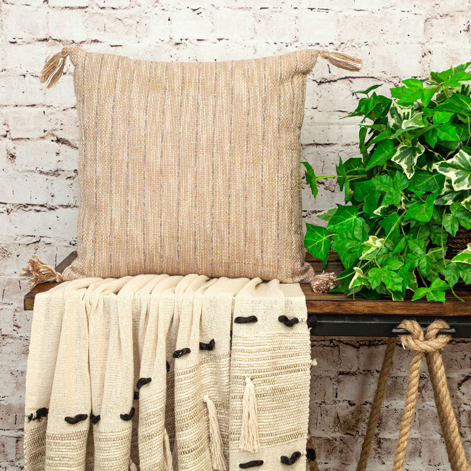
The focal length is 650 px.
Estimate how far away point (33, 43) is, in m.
1.75
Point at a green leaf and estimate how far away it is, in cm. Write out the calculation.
Location: (347, 248)
Edge pixels: (342, 232), (353, 266)
Apparent span = √((353 - 342)² + (266 - 232)²) = 36 px
True span ≈ 7.5 cm
Distance from the camera = focal length × true span / apparent span = 650 × 7.5 / 36 = 135.4 cm
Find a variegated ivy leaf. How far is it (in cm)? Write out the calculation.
Location: (408, 157)
Edge pixels: (404, 173), (417, 142)
Apparent span = √((417 - 404)² + (173 - 142)²) = 34 px
True span ≈ 6.8 cm
Distance from the camera = focal length × true span / apparent span = 650 × 6.8 / 34 = 130.0 cm
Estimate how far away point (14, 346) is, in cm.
192.0
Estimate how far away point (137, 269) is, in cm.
147.1
